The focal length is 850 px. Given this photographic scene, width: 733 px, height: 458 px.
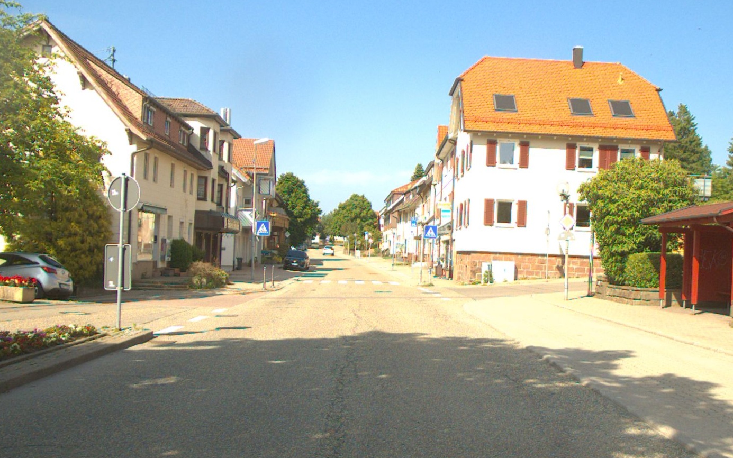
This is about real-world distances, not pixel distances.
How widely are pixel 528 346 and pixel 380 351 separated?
8.96 feet

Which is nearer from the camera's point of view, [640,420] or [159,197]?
[640,420]

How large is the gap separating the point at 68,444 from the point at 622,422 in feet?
16.3

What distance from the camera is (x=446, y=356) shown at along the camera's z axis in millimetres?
12956

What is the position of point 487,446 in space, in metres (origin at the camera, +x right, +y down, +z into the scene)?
(0.99, 1.70, 6.94)

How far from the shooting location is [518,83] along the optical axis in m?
46.1

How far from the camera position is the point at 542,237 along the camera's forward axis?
4287 centimetres

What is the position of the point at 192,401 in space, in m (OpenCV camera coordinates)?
(-1.79, 1.70, 8.90)

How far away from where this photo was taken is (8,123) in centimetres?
3152

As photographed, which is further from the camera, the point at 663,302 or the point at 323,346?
the point at 663,302

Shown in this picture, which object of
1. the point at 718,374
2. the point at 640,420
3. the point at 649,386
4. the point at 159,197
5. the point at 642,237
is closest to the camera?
the point at 640,420

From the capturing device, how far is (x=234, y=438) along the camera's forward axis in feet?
23.5

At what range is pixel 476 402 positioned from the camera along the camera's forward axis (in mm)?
9011

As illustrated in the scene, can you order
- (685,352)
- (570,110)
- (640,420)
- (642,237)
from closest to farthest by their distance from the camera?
(640,420) < (685,352) < (642,237) < (570,110)

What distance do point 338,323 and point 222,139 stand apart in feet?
127

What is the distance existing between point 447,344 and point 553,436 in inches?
287

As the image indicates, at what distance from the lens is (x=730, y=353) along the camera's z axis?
13.7 meters

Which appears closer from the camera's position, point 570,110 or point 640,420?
point 640,420

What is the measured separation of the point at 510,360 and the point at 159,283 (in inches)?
1048

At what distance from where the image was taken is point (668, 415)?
8.38 meters

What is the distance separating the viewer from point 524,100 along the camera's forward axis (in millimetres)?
44706

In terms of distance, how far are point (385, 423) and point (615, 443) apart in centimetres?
207

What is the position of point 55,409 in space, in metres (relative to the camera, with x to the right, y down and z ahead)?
(-3.00, 1.66, 8.35)
